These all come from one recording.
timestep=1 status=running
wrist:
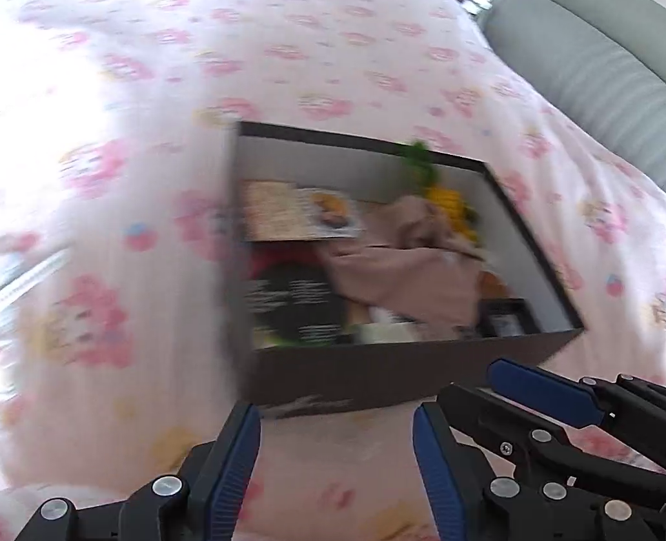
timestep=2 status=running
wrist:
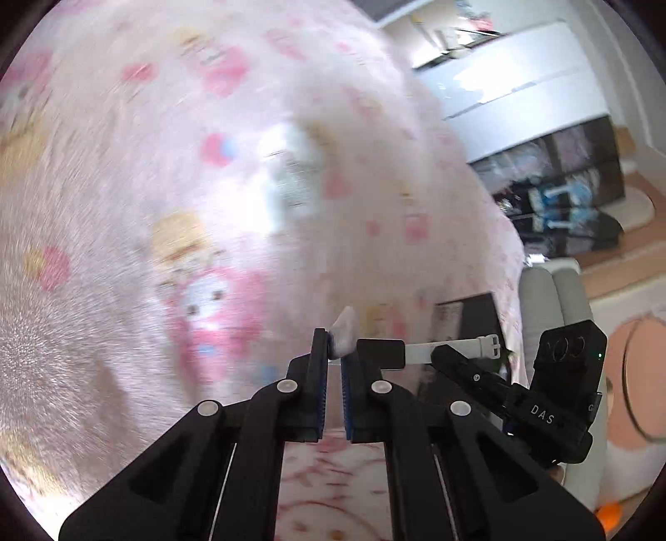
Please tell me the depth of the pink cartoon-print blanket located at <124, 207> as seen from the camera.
Seen from the camera, the pink cartoon-print blanket located at <124, 207> lies at a depth of 10.1 centimeters.
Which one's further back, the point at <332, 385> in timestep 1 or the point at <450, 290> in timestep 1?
Out of the point at <332, 385> in timestep 1 and the point at <450, 290> in timestep 1, the one further from the camera is the point at <450, 290> in timestep 1.
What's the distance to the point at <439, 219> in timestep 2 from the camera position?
The distance from the camera to the point at <439, 219> in timestep 2 is 47.8 centimeters.
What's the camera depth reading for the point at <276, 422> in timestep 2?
The point at <276, 422> in timestep 2 lies at roughly 6.1 centimeters from the camera.
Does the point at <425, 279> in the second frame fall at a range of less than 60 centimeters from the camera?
yes
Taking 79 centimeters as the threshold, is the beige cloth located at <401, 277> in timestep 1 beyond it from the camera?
no
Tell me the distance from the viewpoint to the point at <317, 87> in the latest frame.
Relative to the camera, the point at <317, 87> in the latest frame sits at a depth of 26.8 centimeters.
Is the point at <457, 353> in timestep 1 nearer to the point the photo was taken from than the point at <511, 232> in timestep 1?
yes
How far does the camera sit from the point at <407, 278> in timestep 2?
Along the camera's viewing axis, the point at <407, 278> in timestep 2 is 31.2 centimeters out.
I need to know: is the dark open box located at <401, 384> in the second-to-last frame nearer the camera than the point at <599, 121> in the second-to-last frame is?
yes
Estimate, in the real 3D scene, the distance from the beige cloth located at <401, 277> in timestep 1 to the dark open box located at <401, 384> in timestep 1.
The actual distance between the beige cloth located at <401, 277> in timestep 1 and the dark open box located at <401, 384> in timestep 1 is close to 9.5 centimeters.
